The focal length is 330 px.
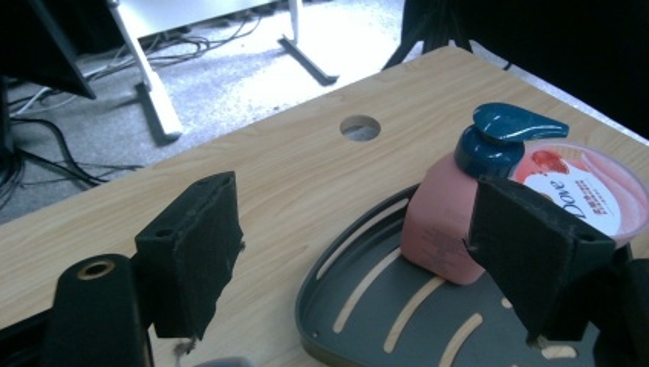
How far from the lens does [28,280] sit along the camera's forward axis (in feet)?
0.961

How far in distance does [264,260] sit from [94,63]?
198.9cm

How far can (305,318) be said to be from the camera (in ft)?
0.836

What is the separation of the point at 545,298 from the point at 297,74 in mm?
1621

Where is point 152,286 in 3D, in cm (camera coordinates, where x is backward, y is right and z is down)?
(-6.6, -3.5, 2.1)

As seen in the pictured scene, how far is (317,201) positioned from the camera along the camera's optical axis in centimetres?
34.1

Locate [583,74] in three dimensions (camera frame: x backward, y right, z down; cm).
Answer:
(-107.3, 84.4, -35.8)

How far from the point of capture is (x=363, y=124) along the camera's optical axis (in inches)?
17.03

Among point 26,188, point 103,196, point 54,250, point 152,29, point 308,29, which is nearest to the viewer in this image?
point 54,250

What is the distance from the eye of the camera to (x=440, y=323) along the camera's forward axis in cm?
25.6

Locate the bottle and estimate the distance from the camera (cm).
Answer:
(440,225), 22.8 cm

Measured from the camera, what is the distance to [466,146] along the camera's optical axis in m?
0.202

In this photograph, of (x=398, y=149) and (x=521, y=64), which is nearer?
(x=398, y=149)

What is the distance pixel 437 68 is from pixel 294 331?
0.418 metres

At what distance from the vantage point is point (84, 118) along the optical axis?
4.728 ft

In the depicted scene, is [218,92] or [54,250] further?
[218,92]

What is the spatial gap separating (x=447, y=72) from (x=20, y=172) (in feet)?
5.053

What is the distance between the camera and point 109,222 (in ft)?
1.086
